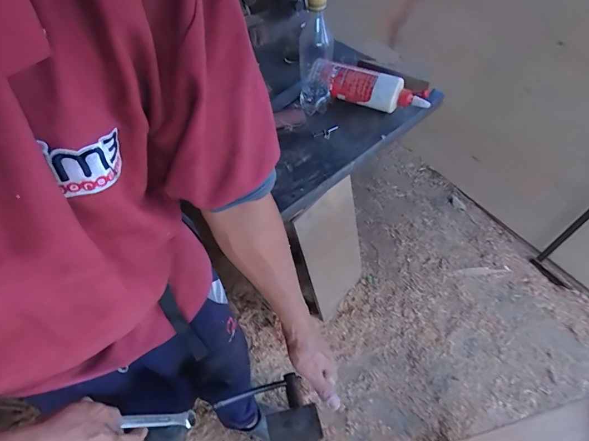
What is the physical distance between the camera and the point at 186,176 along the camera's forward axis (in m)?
0.310

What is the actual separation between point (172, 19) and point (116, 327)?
296mm

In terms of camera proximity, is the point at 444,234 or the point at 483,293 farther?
the point at 444,234

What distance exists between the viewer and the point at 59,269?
230mm

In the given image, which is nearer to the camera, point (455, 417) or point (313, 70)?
point (313, 70)

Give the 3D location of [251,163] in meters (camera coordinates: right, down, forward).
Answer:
(-0.042, -0.056, 0.338)

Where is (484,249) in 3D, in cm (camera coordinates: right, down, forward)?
(79.9, 12.3, 149.4)

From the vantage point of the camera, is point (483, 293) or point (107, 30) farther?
point (483, 293)

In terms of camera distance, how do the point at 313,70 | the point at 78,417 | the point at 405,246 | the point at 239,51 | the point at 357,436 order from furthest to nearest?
the point at 405,246 → the point at 357,436 → the point at 313,70 → the point at 78,417 → the point at 239,51

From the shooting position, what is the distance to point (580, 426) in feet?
1.678

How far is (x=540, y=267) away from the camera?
1440 millimetres

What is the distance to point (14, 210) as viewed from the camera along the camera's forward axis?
7.32 inches

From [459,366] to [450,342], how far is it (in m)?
0.085

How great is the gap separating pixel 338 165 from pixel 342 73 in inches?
8.58

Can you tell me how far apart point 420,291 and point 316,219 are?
2.145 feet

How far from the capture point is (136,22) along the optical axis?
19.0cm

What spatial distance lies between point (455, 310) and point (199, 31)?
4.618ft

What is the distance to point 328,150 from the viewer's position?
2.173ft

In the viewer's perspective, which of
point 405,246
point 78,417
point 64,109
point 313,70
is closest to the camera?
point 64,109

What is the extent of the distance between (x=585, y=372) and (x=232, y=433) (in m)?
1.184

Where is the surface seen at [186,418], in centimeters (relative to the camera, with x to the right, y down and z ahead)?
(-15.5, 28.4, 49.3)

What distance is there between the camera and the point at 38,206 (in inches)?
7.56

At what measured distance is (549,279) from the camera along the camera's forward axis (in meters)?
1.419
